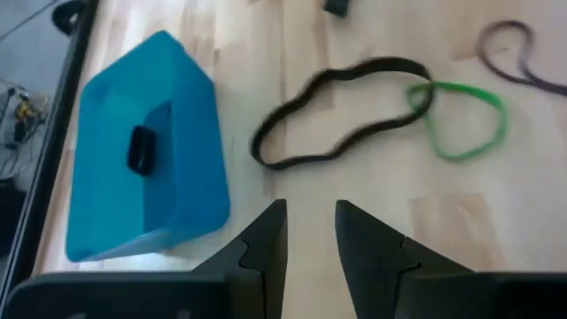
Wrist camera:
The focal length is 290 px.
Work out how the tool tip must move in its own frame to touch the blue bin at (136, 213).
163 millimetres left, 94 millimetres down, 159 millimetres forward.

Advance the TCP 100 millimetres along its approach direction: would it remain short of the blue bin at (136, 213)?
Yes.

